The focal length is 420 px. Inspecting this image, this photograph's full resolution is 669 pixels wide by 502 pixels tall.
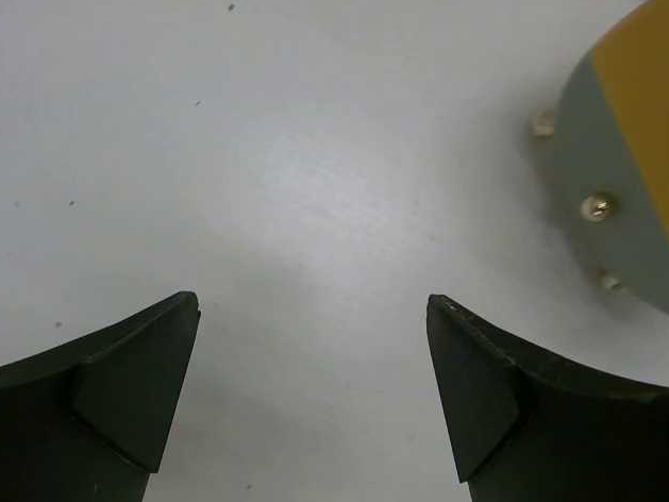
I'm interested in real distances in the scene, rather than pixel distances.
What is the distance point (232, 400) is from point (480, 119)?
0.328 m

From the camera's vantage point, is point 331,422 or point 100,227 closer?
point 100,227

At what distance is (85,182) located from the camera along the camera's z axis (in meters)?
0.319

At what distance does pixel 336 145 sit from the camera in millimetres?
360

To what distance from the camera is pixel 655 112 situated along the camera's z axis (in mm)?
243

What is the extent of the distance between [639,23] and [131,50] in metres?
0.353

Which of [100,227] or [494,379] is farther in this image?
[100,227]

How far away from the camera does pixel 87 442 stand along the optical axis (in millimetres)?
82

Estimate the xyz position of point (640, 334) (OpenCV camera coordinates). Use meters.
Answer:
(0.295, 0.080, 0.404)

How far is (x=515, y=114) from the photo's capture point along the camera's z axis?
39.5cm

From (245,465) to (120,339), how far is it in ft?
0.898

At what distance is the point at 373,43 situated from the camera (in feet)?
1.227

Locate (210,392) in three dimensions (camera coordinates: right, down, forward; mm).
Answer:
(-98, 112, 324)

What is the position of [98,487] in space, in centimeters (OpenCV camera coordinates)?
(-5.0, 5.0, 8.6)

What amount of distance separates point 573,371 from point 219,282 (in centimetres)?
28.8

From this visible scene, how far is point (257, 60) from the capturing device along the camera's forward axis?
1.156ft

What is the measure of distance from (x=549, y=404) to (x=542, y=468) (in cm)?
1.2

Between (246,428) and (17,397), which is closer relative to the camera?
(17,397)

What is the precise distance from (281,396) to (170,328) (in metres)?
0.230

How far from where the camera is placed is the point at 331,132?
0.360 m

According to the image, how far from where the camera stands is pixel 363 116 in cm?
36.6

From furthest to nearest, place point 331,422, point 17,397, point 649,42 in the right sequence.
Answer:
point 331,422 > point 649,42 > point 17,397

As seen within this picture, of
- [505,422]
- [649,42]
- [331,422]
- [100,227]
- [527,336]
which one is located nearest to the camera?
[505,422]
